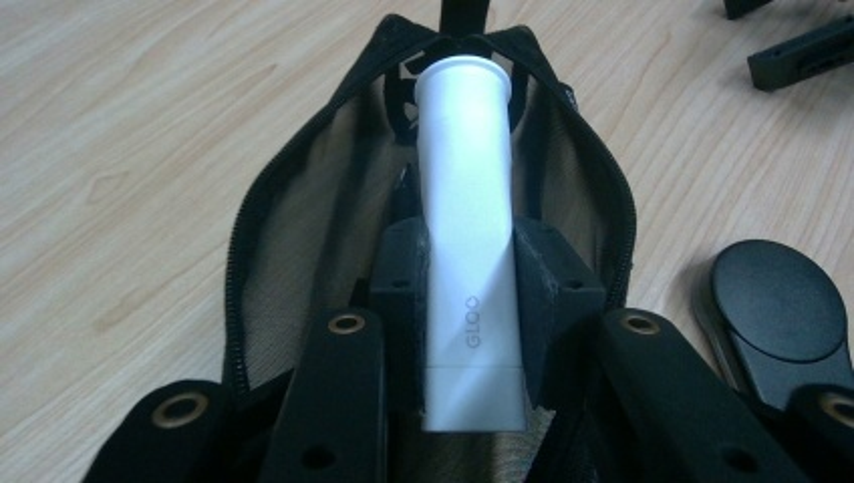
- the white glue stick width, estimated (mm): 18
- sensor-to-white glue stick distance (mm): 98
